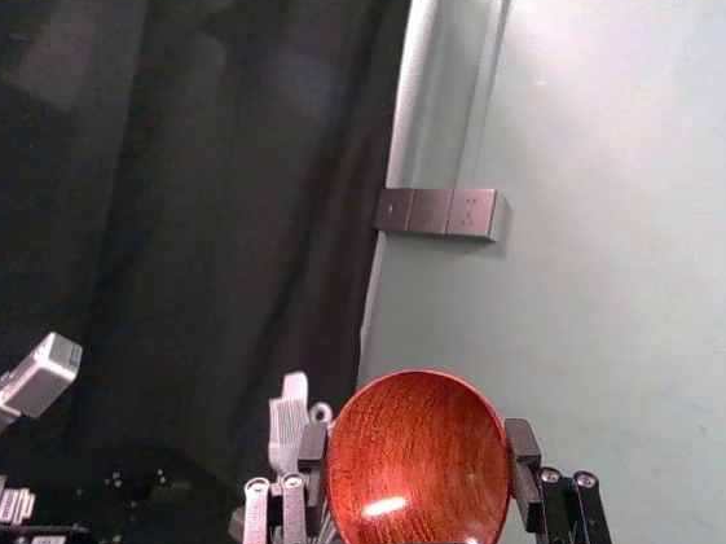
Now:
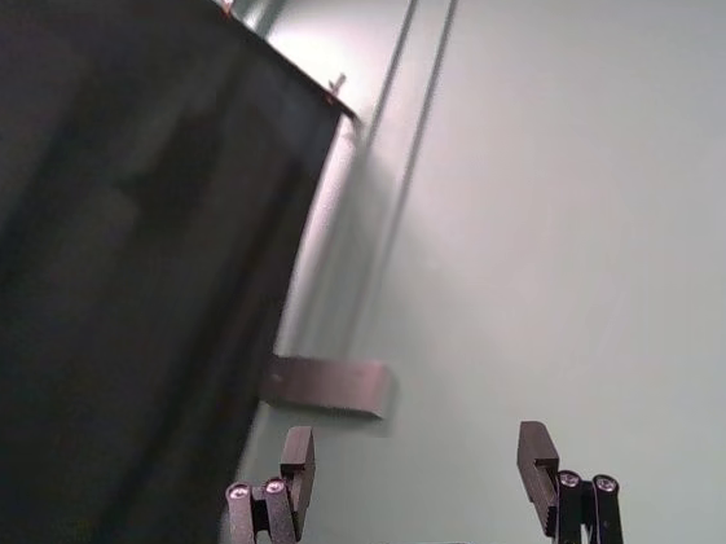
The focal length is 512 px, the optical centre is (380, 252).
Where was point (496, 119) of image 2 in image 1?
out of view
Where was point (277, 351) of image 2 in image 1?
[389, 183]
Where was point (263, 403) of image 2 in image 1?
[382, 233]
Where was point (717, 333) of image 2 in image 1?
out of view
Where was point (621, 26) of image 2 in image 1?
out of view
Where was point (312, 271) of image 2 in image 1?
[413, 100]
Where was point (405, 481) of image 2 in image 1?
[523, 296]
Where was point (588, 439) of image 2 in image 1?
[713, 254]
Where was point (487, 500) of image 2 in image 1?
[604, 311]
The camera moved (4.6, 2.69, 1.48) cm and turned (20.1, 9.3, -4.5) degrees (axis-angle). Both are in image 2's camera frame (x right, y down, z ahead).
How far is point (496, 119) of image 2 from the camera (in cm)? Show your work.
Same point in image 1: out of view, so can't triangulate
Depth by eye ≈ 105.8 cm
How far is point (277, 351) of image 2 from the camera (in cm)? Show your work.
Same point in image 1: (389, 183)
Lens distortion: small
Corrected for the turn = (389, 183) rotated by (-20.1, -9.3, 4.5) degrees = (302, 363)
Shift in x = 302 − 277 = 25 px
Pixels from centre = 302 − 380 = -78 px
Depth = (focal length × move right − pixels from centre × move ahead) ÷ shift = (512 × 4.6 − (-78) × 1.48) ÷ 25 = (2355.2 − (-115.44)) ÷ 25 = 2470.64 ÷ 25 = 98.8 cm
